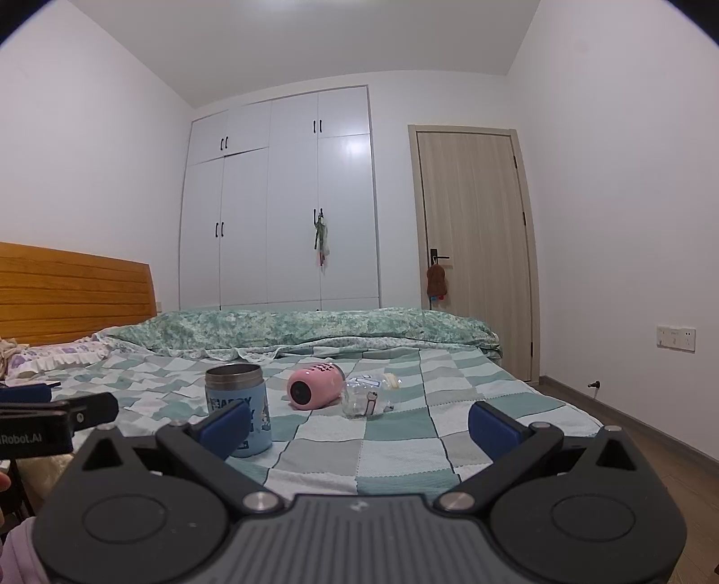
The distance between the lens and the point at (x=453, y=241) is 8 feet.
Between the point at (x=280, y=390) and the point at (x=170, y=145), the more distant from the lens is the point at (x=170, y=145).
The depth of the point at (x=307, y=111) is 8 feet.
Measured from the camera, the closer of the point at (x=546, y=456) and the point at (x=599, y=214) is the point at (x=546, y=456).
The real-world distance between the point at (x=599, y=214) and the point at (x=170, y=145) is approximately 10 feet.
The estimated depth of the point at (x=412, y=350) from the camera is 4 feet.
